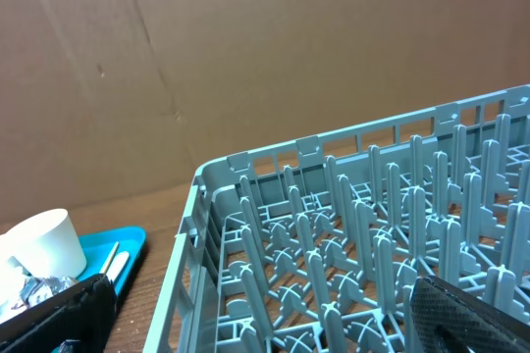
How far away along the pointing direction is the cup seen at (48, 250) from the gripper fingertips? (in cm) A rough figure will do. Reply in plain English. The gripper's remaining advance to be level with the cup seen at (48, 250) is 25 cm.
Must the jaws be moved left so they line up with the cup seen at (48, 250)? Yes
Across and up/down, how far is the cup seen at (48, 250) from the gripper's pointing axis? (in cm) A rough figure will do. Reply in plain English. The alignment correction needed for the cup seen at (48, 250) in the end effector's frame is 27 cm left and 18 cm down.
